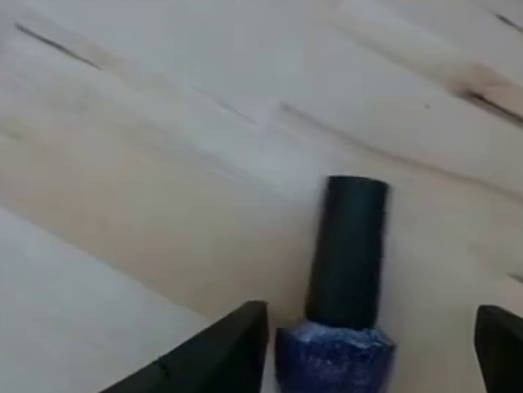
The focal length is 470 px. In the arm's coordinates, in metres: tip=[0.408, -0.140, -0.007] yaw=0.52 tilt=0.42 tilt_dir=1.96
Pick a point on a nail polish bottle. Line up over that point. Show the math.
Nail polish bottle: pixel (335, 351)
Going straight down, the gripper lands at: (373, 322)
Error right in the image ≈ -0.010 m
Error up in the image ≈ -0.005 m
Image right, in the arm's axes = (cos(yaw), sin(yaw)) = (cos(0.52), sin(0.52)) = (0.868, 0.497)
Image up, in the arm's axes = (-sin(yaw), cos(yaw)) = (-0.497, 0.868)
Move = error right × image right + error up × image up = -0.010 × (0.868, 0.497) + (-0.005) × (-0.497, 0.868) = (-0.006, -0.009) m
Goal = tip + move = (0.408, -0.140) + (-0.006, -0.009) = (0.402, -0.149) m
Length of the move = √((-0.006)² + (-0.009)²) = 0.011 m
Already lined up (within 0.02 m)? 0.011 < 0.02, so yes
